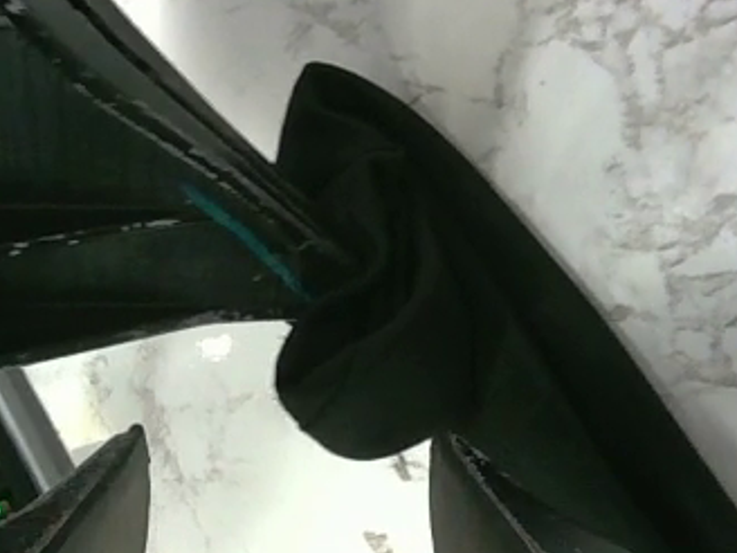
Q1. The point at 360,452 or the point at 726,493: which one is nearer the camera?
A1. point at 726,493

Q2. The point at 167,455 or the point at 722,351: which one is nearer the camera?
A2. point at 722,351

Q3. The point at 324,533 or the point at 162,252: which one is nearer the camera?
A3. point at 162,252

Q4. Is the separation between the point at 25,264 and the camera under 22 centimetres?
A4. yep

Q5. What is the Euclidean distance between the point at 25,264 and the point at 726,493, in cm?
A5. 12.4

